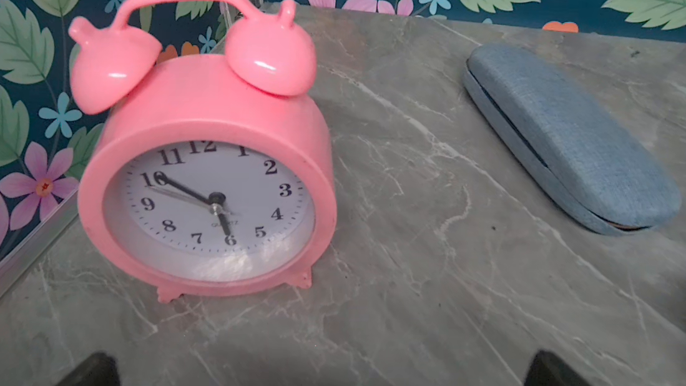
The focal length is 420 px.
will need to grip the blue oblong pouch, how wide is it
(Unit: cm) about 5.9 centimeters
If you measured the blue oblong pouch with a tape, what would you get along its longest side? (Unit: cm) about 15.4 centimeters
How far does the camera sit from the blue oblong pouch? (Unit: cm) about 23.0 centimeters
